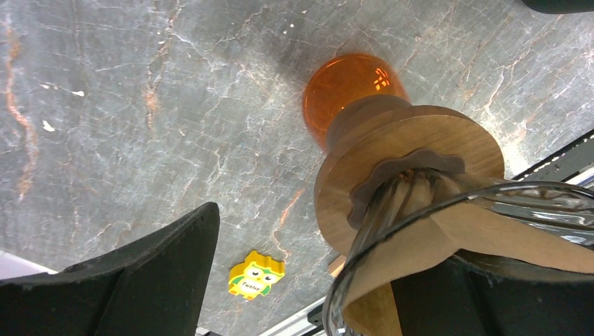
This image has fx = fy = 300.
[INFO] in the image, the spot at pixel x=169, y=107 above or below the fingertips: above
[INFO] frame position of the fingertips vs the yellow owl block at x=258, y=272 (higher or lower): higher
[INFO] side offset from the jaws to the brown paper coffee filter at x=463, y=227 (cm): right: 5.3
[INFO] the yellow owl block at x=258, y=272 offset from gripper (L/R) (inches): left: 2.0
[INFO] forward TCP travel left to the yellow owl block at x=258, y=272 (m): 0.058
